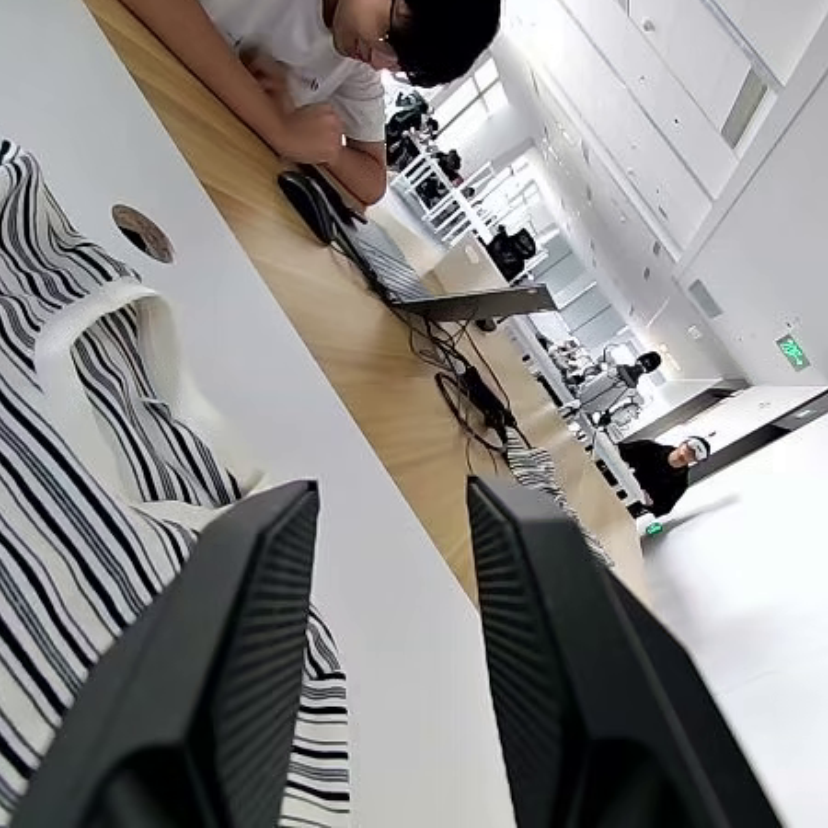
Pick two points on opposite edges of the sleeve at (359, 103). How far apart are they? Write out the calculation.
Real size ≈ 7.6 cm
Edge pixels: (334, 105), (383, 102)
Apparent size = sqrt((383 - 334)^2 + (105 - 102)^2) = 49 px
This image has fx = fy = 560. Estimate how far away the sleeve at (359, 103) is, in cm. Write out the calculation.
Distance = focal length * real size / apparent size = 560 * 7.6 / 49 = 86.9 cm
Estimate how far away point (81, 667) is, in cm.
17.4
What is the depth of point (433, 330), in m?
0.842
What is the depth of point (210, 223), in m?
0.456
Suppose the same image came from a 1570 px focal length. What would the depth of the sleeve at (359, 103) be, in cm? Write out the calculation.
Distance = focal length * real size / apparent size = 1570 * 7.6 / 49 = 243.5 cm
